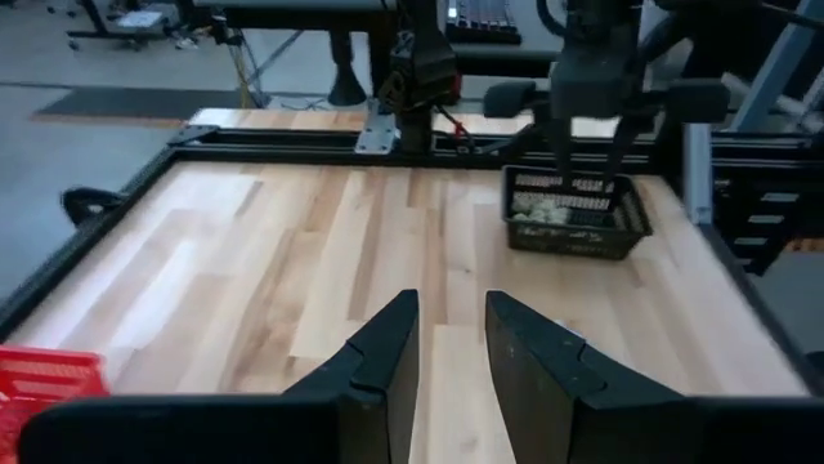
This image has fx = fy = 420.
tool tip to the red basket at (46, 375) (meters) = 0.38
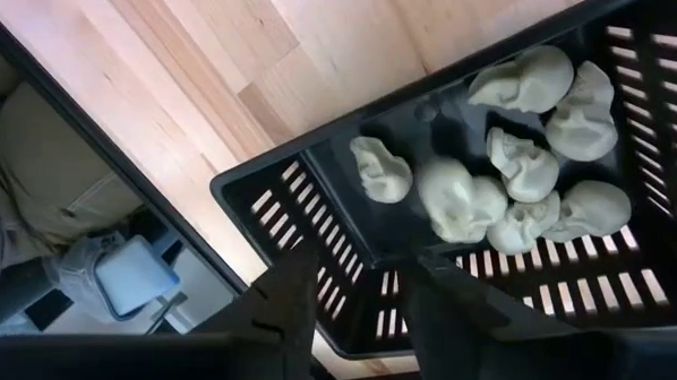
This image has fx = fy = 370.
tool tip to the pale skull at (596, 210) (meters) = 0.10
